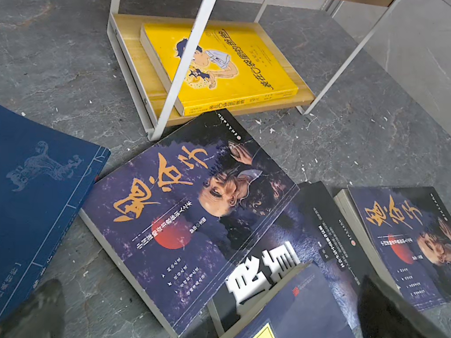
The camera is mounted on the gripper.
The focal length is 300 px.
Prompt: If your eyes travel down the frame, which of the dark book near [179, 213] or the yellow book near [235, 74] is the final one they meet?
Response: the dark book

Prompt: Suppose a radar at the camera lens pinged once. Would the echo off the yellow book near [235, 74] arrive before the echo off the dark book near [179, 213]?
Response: no

